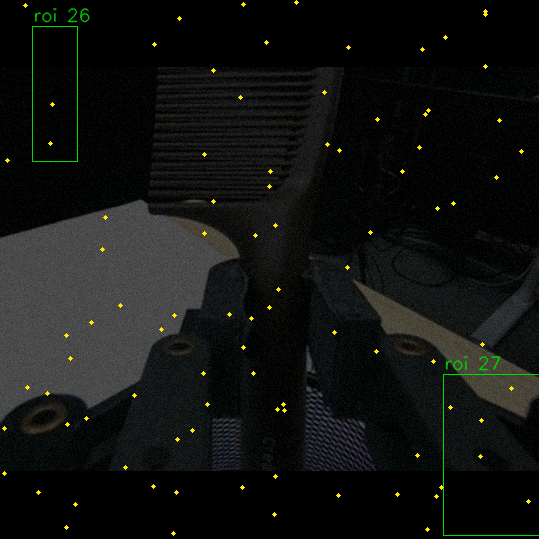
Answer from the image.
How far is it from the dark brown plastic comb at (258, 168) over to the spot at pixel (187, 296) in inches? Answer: 10.1 in.
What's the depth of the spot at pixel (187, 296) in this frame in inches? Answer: 13.2 in.
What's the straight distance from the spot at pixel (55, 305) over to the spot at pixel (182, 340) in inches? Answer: 11.8 in.
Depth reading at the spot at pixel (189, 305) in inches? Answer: 12.9 in.
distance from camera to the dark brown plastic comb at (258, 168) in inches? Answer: 3.8 in.
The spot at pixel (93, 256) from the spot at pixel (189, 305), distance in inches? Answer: 5.5 in.
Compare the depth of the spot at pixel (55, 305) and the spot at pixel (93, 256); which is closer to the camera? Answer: The spot at pixel (55, 305).
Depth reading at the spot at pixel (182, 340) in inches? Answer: 2.8 in.
